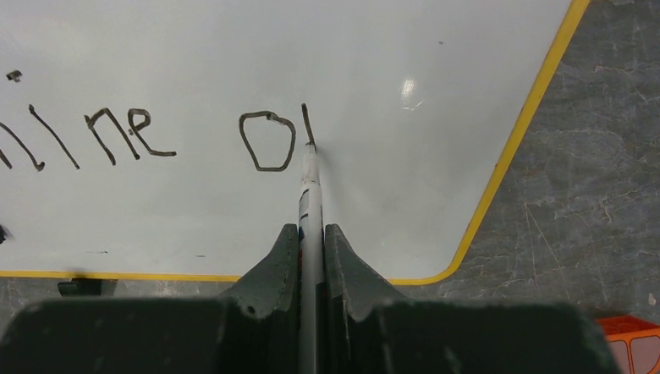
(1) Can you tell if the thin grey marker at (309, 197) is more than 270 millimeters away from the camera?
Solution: nope
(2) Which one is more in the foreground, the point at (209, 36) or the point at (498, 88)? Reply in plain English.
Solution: Looks like the point at (209, 36).
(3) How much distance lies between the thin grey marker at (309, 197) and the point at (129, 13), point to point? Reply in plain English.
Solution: Roughly 96 millimeters.
